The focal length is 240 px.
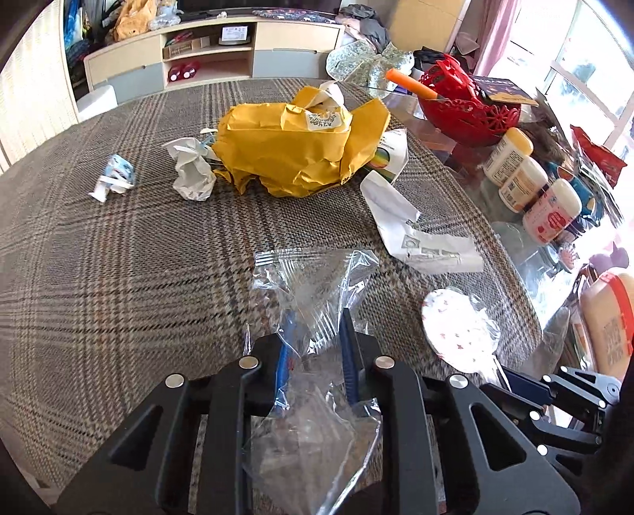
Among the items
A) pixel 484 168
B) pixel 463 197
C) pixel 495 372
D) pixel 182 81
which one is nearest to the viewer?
pixel 495 372

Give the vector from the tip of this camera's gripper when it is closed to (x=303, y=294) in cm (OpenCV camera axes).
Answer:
(-0.7, -1.4, 0.0)

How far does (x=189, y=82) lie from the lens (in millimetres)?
960

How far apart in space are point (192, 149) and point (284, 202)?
95 mm

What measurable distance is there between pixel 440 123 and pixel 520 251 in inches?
9.85

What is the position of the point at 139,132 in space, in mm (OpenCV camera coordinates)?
(-228, -156, 220)

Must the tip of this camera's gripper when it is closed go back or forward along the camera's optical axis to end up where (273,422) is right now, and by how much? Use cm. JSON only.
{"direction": "back", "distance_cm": 1.9}

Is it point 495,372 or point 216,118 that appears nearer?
point 495,372

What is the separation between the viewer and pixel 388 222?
7.24 inches

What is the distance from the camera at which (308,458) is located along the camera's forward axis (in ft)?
0.336

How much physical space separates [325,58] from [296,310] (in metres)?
1.505

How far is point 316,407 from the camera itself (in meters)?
0.120

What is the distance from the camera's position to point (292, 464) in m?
0.099

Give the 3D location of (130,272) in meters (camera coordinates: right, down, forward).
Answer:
(-0.134, 0.012, 0.137)

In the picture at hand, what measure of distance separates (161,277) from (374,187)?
16.8 cm

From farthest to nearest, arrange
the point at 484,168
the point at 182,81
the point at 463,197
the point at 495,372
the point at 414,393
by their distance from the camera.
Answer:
the point at 182,81, the point at 484,168, the point at 463,197, the point at 495,372, the point at 414,393

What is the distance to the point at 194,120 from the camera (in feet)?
0.801

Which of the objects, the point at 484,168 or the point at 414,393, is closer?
the point at 414,393

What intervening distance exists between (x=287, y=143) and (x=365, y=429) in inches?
7.07

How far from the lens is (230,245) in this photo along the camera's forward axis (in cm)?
16.5

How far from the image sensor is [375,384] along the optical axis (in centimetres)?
7.4

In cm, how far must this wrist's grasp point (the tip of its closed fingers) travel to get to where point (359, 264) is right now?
4.0

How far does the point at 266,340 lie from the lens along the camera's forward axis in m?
0.094

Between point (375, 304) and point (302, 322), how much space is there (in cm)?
6.4

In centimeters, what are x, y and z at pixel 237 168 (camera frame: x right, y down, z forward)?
(-5.6, -6.0, 15.6)

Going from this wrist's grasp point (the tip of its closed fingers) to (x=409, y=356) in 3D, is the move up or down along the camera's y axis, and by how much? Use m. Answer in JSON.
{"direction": "down", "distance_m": 0.033}

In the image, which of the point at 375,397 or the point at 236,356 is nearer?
the point at 375,397
